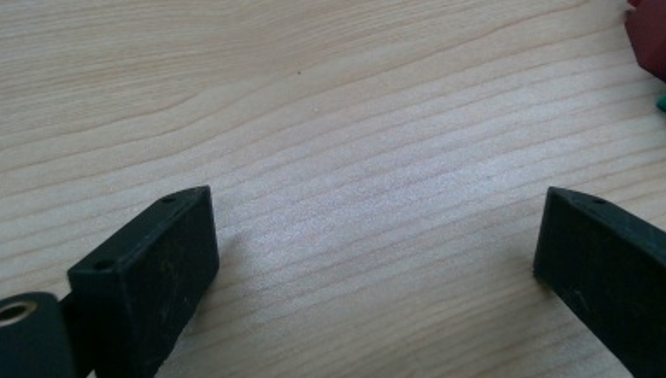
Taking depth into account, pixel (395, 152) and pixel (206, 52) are 8 centimetres apart.
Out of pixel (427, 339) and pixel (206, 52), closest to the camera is pixel (427, 339).
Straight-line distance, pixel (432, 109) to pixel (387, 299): 6 centimetres.
